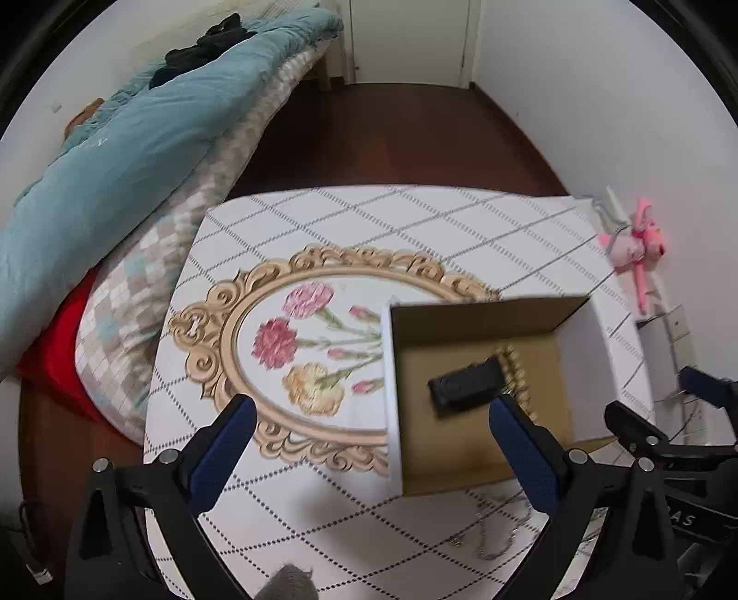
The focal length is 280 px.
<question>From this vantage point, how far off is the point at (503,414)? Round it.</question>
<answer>around 10 cm</answer>
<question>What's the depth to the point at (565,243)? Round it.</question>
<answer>around 30 cm</answer>
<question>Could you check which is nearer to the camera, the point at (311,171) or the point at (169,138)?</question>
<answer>the point at (169,138)</answer>
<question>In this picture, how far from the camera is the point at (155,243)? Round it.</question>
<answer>around 30 cm</answer>
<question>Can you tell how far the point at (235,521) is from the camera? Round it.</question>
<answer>around 17 cm</answer>
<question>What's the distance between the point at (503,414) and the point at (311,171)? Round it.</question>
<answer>around 116 cm</answer>
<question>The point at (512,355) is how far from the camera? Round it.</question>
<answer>around 22 cm</answer>
